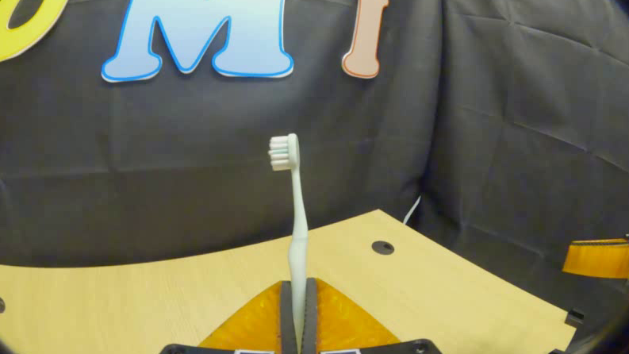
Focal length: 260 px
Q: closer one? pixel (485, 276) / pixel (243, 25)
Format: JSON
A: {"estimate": "pixel (243, 25)"}
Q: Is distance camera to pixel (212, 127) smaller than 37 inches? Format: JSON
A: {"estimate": true}
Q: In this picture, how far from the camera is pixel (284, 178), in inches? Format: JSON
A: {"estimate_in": 24.3}
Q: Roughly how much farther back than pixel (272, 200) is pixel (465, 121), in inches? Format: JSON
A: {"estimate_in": 9.0}
